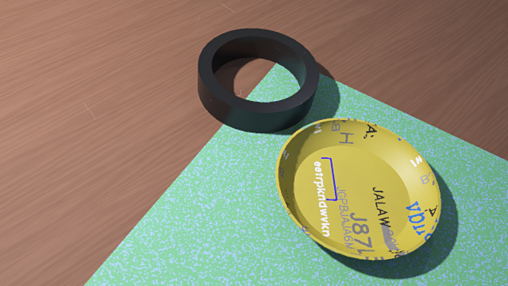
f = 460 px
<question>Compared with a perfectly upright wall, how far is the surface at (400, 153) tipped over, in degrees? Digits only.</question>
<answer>43</answer>
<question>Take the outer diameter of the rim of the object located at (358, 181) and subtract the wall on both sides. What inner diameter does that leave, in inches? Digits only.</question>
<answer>4</answer>
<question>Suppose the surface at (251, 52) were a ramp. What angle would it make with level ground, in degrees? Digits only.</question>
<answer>90</answer>
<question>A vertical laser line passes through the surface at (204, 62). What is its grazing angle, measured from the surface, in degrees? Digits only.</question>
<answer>90</answer>
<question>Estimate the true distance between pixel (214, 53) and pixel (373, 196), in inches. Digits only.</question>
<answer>7</answer>
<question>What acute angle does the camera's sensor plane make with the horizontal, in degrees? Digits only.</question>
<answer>39</answer>
